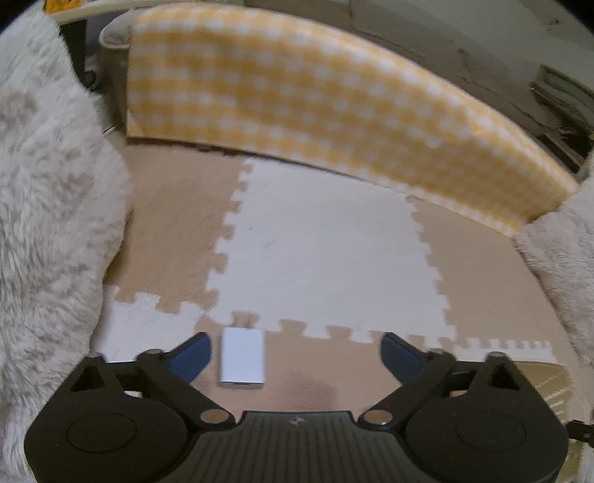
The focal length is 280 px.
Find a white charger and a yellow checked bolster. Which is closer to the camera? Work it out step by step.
White charger: at (242, 346), depth ≈ 21.5 cm
Yellow checked bolster: at (264, 83), depth ≈ 32.1 cm
Depths: 21.5 < 32.1
Closer: white charger
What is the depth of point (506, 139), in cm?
32.8
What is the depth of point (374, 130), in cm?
37.0
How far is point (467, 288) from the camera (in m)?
0.362
